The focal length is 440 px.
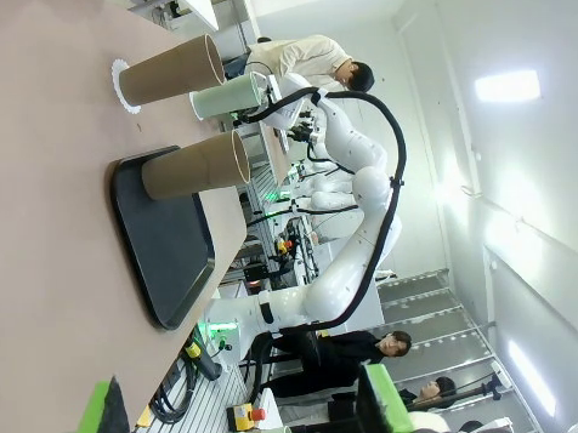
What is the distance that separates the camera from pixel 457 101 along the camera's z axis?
424.1 centimetres

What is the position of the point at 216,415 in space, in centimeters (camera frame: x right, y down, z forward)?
(-18.6, 53.5, 108.9)

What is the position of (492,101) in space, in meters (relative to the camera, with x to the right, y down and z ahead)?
(1.826, -1.022, 3.560)

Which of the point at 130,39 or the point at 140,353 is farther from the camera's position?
the point at 130,39

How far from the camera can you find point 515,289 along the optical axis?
3.876m

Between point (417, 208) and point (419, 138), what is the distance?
0.934 meters

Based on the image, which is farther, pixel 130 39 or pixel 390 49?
pixel 390 49

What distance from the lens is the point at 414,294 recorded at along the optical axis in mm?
5914

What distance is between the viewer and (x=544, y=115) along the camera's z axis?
278.5 cm

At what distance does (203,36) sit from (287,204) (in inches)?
92.87

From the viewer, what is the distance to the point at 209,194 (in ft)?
3.308

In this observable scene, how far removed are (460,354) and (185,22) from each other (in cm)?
454.4

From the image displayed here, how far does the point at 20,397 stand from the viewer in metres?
0.304

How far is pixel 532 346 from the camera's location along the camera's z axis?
141.72 inches

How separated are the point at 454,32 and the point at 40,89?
429.0cm

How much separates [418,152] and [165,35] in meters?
5.193

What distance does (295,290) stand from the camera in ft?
3.885

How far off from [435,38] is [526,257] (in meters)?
2.478

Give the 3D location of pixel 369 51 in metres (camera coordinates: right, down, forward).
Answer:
(1.091, -2.166, 5.477)

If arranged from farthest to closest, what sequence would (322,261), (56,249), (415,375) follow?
(415,375) > (322,261) > (56,249)

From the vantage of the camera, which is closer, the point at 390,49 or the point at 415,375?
the point at 415,375

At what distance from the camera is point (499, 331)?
437.5 centimetres

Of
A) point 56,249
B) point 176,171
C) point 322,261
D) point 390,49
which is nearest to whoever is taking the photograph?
point 56,249
